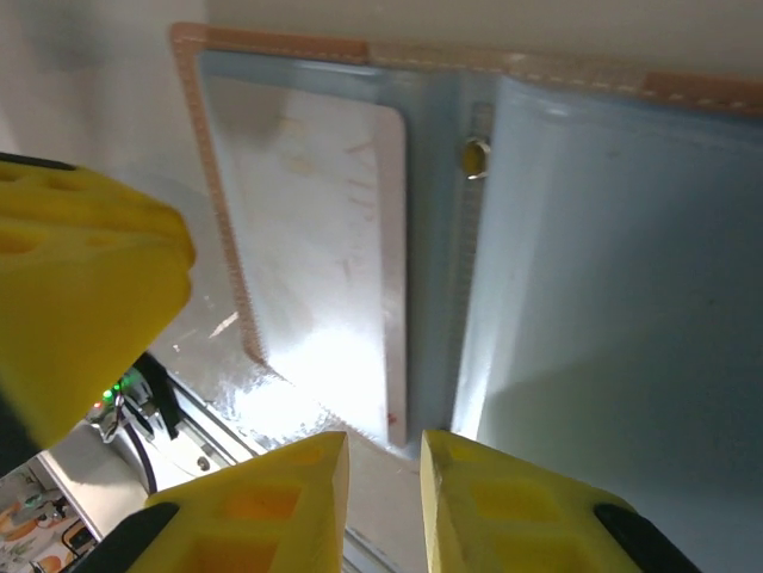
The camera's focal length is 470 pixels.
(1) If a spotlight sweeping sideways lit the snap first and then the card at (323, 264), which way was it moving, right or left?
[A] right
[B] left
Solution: B
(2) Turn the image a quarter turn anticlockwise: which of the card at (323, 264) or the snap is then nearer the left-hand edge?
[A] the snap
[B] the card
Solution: A
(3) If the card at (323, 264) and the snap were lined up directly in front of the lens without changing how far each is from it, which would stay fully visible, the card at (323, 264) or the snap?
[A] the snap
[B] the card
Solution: A
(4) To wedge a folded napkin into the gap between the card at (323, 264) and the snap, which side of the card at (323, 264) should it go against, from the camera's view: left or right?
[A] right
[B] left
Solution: A
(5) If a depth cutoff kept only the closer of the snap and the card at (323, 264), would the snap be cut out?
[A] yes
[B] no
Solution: B
